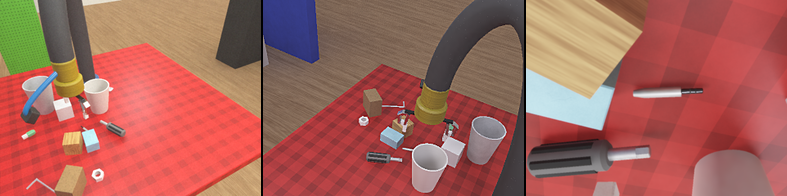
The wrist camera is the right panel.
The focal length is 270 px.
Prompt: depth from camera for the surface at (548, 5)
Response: 95 millimeters.

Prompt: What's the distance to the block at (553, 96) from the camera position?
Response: 145 millimeters.

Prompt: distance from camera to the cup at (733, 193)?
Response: 185 millimeters.

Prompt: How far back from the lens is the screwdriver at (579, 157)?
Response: 201 millimeters.

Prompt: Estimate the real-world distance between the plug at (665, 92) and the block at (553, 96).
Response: 65 millimeters.

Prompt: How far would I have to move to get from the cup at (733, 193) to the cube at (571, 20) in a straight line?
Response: 153 millimeters.

